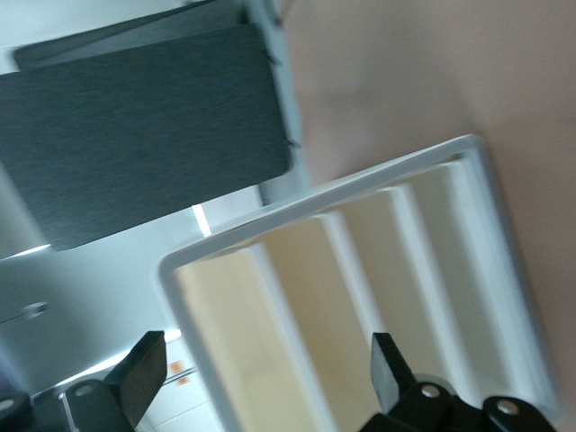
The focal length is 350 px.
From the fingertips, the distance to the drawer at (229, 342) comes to 99 millimetres.
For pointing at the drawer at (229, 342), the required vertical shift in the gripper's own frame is down.
